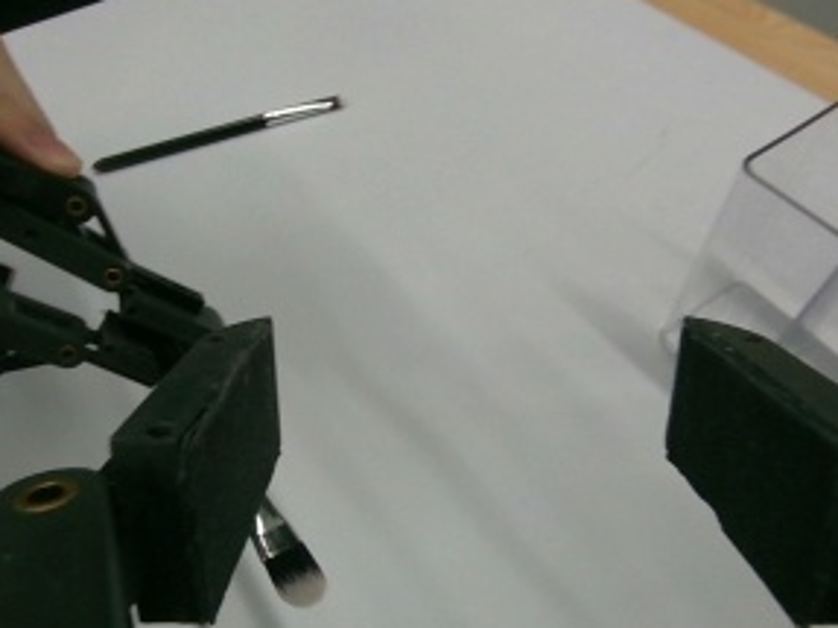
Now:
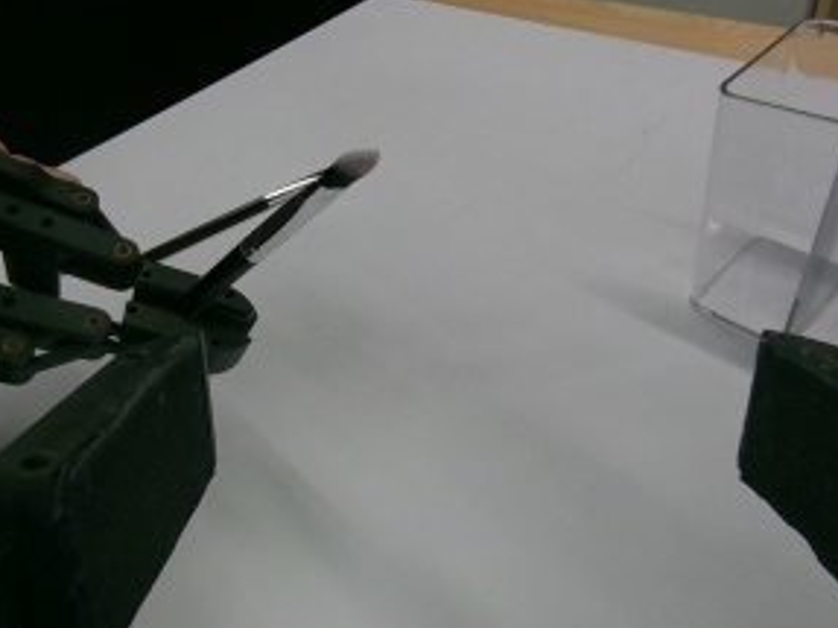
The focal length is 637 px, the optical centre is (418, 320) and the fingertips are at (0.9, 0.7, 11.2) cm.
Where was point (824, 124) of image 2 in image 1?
[828, 233]
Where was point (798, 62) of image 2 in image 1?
[823, 149]
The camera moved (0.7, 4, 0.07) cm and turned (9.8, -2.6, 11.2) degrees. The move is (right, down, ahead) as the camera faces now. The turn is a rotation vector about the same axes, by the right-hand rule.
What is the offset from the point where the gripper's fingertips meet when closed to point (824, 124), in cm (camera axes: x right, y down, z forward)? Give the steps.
Same point in image 1: (828, 233)
Lens distortion: small
With the camera's turn undone = (828, 233) rotated by (-9.8, 2.6, -11.2) degrees = (847, 259)
Parallax in y = 259 - 124 = 135 px
Pixels from centre = 259 - 320 = -61 px
Depth = (focal length * move down - pixels from centre * move ahead) / parallax = (637 * 4 - (-61) * 0.07) / 135 = (2548 - (-4.27)) / 135 = 2552.27 / 135 = 18.9 cm
Right of the camera: about 12.2 cm
Down from the camera: about -5.9 cm
From the fingertips = (right, down, depth) - fingertips = (12.2, -5.9, 18.9) - (0.9, 0.7, 11.2) = (11.3, -6.6, 7.7) cm
If I closed now, would that point be between the fingertips? no
